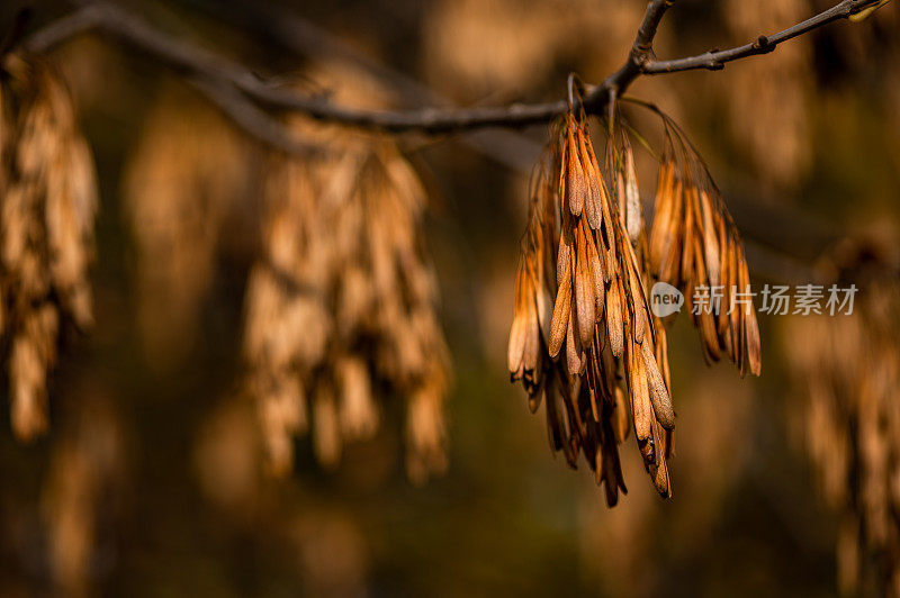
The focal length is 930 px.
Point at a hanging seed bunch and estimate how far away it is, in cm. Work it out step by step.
Position in the image: (590, 311)
Endpoints: (566, 116), (613, 504)
Apparent size = √((613 − 566)² + (504 − 116)²) = 391 px
Real size ≈ 14.0 cm
Depth = focal length × real size / apparent size = 930 × 14.0 / 391 = 33.3 cm
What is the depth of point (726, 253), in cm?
38.5
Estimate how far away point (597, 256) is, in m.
0.326
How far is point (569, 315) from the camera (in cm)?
32.8
